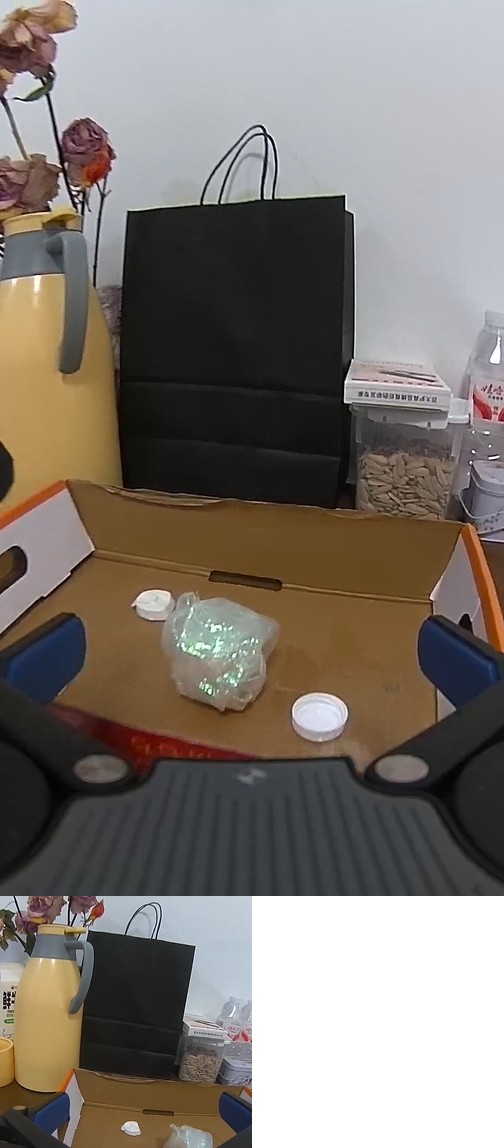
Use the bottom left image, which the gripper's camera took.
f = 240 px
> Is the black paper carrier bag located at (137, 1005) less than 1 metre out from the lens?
Yes
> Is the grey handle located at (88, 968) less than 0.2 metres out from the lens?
No
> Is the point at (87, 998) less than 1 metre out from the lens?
Yes
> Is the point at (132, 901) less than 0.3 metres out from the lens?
No
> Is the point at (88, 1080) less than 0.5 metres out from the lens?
Yes
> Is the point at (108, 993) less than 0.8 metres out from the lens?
Yes
